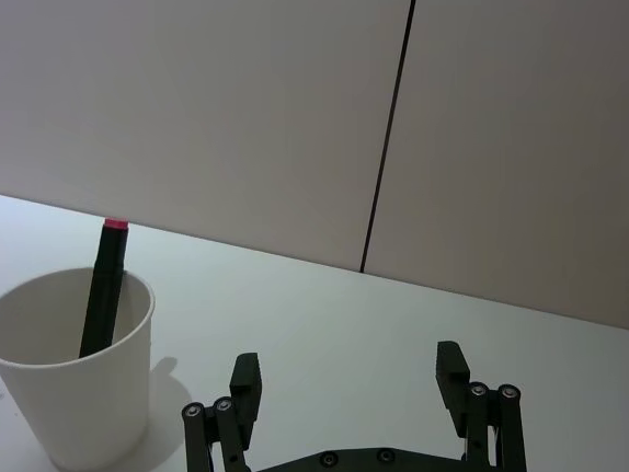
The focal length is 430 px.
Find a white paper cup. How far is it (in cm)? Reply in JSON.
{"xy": [72, 366], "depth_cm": 25.4}
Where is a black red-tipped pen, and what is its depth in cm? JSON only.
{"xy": [103, 284], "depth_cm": 30.6}
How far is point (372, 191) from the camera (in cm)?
54.0
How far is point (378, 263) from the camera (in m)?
0.591
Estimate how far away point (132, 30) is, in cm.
48.2
